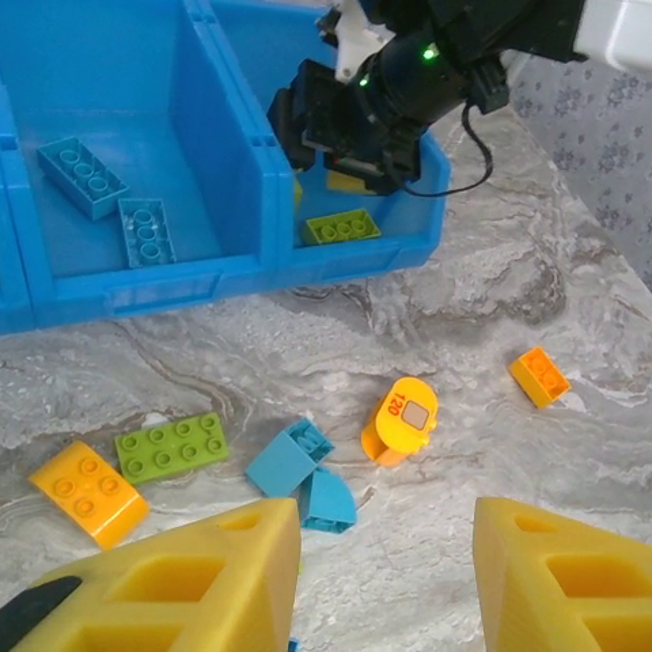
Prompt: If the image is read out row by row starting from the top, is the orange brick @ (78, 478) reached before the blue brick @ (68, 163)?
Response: No.

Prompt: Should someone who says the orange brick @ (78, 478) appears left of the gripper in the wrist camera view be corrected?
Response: No.

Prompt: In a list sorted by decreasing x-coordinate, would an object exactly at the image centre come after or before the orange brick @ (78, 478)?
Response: Before.

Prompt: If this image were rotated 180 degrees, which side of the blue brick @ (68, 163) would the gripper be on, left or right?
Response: Left.

